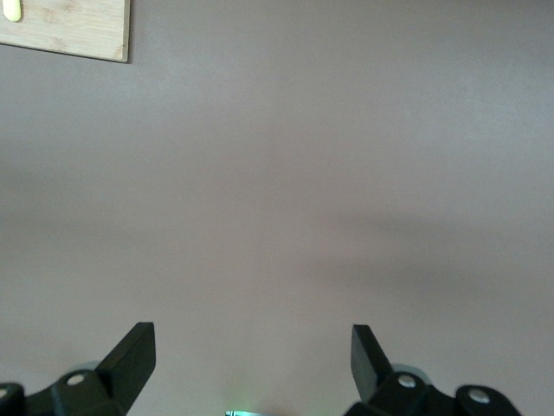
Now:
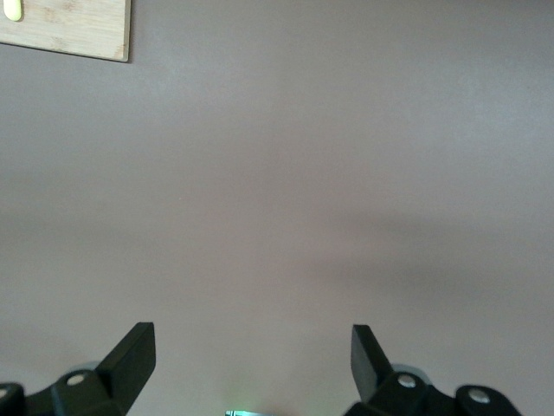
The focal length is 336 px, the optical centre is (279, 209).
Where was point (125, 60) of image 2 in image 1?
[125, 60]
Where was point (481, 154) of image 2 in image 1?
[481, 154]
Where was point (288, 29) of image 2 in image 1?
[287, 30]
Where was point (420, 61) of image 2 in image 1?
[419, 61]
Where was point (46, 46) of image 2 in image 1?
[45, 46]
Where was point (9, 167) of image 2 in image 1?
[9, 168]
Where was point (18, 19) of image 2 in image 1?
[18, 20]
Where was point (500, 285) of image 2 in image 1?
[500, 285]
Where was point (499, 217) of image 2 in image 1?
[498, 217]
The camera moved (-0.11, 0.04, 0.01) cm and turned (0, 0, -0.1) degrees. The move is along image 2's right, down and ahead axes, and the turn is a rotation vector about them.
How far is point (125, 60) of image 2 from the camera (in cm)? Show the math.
In image 1: (125, 60)
Lens distortion: small
Without the rotation = (125, 60) rotated by (0, 0, 0.1) degrees = (125, 60)
Shift in x = 125 − 125 = 0 px, too small to triangulate
Estimated depth ≈ 50.5 cm
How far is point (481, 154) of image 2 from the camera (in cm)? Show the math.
In image 1: (481, 154)
Lens distortion: small
Without the rotation = (481, 154) rotated by (0, 0, 0.1) degrees = (481, 154)
Shift in x = 481 − 481 = 0 px, too small to triangulate
Estimated depth ≈ 52.9 cm
